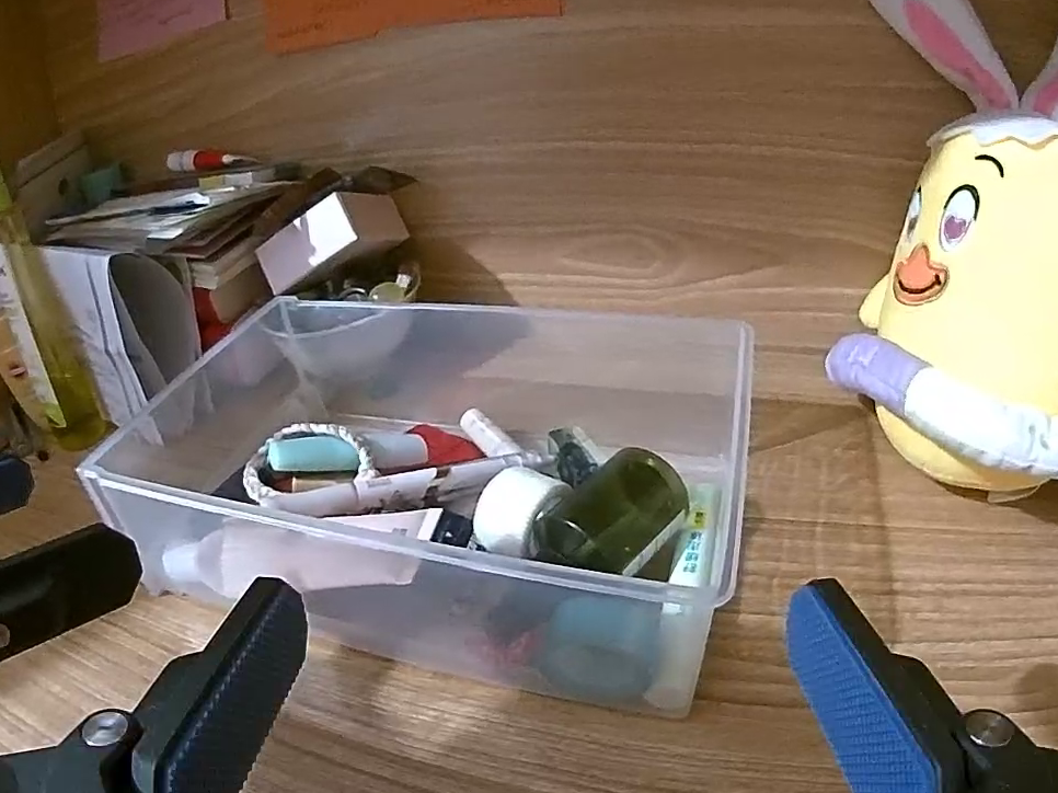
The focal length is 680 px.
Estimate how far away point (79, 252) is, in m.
0.33
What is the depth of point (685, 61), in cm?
33.8
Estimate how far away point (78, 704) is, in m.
0.23
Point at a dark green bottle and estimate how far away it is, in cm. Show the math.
Location: (623, 521)
Opposite edges: (551, 498), (685, 521)
Apparent size = √((685 − 551)² + (521 − 498)²) = 136 px
True size ≈ 5.4 cm
Depth = focal length × true size ÷ apparent size = 680 × 5.4 ÷ 136 = 27.0 cm
